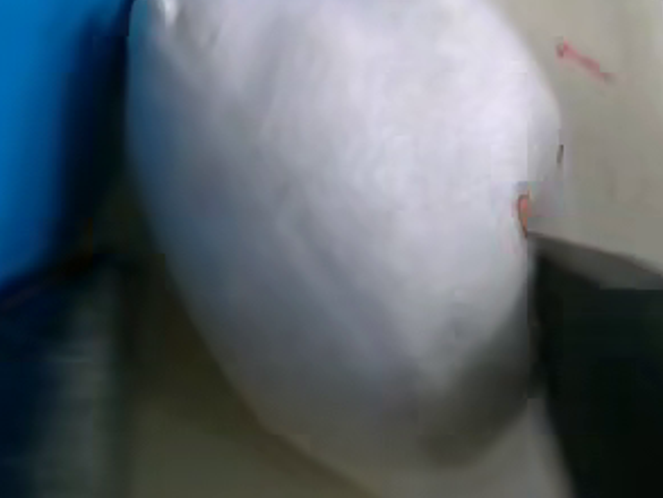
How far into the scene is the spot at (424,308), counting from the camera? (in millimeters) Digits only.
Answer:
77
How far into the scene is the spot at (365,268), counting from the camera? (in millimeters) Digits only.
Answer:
75
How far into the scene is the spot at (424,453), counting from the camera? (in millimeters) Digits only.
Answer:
82
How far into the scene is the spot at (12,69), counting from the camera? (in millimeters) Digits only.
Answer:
72
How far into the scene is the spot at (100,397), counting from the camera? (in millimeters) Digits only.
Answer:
69
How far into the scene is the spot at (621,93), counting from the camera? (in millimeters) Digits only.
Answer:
236
